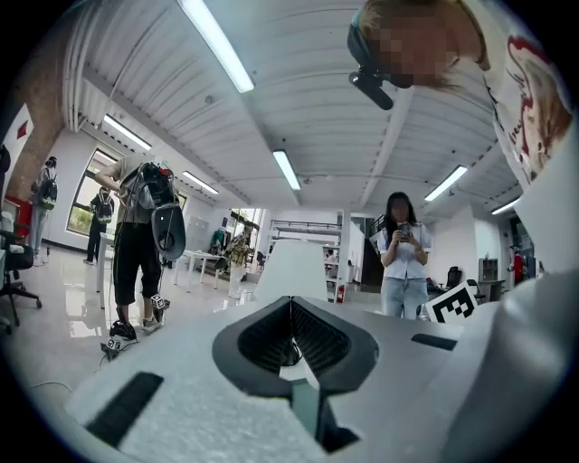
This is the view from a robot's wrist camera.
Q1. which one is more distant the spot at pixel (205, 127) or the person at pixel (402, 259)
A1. the spot at pixel (205, 127)

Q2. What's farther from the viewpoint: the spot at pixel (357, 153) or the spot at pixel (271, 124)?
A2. the spot at pixel (357, 153)

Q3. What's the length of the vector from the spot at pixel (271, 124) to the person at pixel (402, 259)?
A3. around 2.43 m

